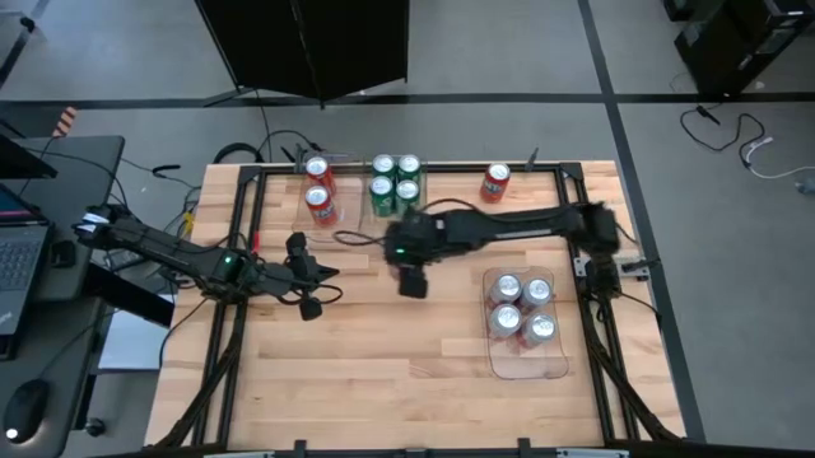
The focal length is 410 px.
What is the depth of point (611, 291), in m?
0.913
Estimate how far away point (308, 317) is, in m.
0.838
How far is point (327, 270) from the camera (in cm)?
90.5
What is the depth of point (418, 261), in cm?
82.4
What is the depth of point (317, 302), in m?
0.842
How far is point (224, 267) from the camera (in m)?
0.760
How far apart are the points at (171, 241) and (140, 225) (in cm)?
5.7
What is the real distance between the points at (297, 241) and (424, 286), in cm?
29.0
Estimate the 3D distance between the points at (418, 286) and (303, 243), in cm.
26.4
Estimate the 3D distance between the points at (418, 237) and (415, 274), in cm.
14.1
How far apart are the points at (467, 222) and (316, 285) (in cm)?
36.6
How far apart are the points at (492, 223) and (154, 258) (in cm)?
67.4
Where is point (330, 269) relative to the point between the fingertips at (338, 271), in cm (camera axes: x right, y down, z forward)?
-1.4, -0.8, -1.8
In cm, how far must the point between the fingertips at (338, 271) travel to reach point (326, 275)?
3.8
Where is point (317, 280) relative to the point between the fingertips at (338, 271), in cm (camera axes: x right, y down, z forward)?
-3.2, 1.2, -6.8
